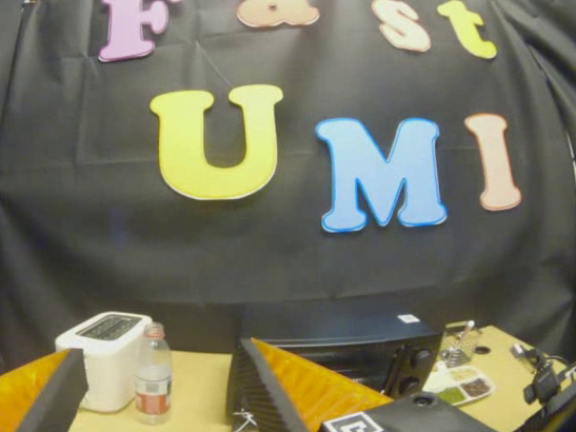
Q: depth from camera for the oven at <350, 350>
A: 513 mm.
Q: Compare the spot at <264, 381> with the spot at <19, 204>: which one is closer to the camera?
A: The spot at <264, 381>.
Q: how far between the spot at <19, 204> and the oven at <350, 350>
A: 909 mm.
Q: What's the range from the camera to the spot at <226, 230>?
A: 854 mm.
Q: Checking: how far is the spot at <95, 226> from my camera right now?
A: 776 mm.
